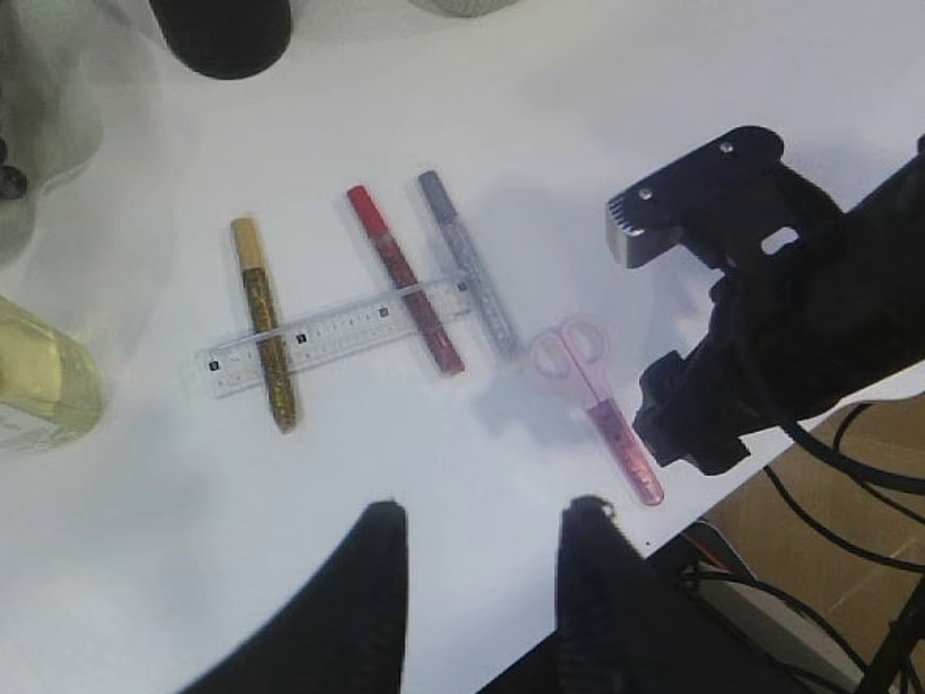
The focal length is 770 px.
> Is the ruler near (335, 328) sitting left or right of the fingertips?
Going by the photo, left.
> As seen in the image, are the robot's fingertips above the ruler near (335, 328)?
No.
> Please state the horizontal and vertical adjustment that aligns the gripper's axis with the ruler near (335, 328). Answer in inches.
Aligning the claw with the ruler near (335, 328) in the gripper's own frame takes 3.3 inches left and 3.1 inches down.
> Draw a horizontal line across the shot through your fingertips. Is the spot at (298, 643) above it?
No.
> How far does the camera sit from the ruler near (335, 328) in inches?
The camera is 18.0 inches from the ruler near (335, 328).
